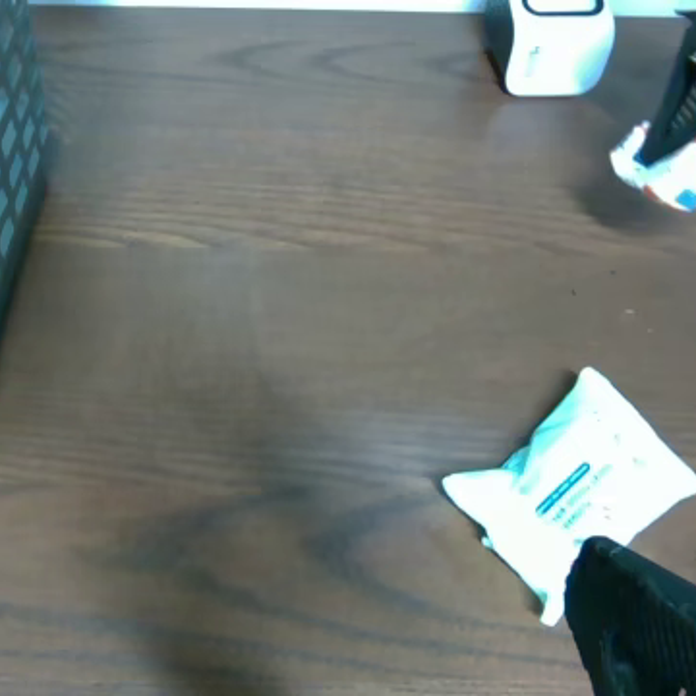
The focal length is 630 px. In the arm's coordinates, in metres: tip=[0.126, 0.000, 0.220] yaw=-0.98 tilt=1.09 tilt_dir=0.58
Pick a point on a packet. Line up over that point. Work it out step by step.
Packet: at (590, 484)
Where the gripper would land: below the image
Error right in the image ~ 0.176 m
Error up in the image ~ 0.107 m
Image right, in the arm's axes = (cos(yaw), sin(yaw)) = (cos(-0.98), sin(-0.98)) = (0.557, -0.830)
Image up, in the arm's axes = (-sin(yaw), cos(yaw)) = (0.830, 0.557)
Move = error right * image right + error up * image up = 0.176 * (0.557, -0.830) + 0.107 * (0.830, 0.557) = (0.187, -0.086) m
Goal = tip + move = (0.126, 0.000) + (0.187, -0.086) = (0.313, -0.086) m
Length of the move = sqrt(0.187**2 + (-0.086)**2) = 0.206 m
Already lined up (within 0.02 m)? 0.206 >= 0.02, so no
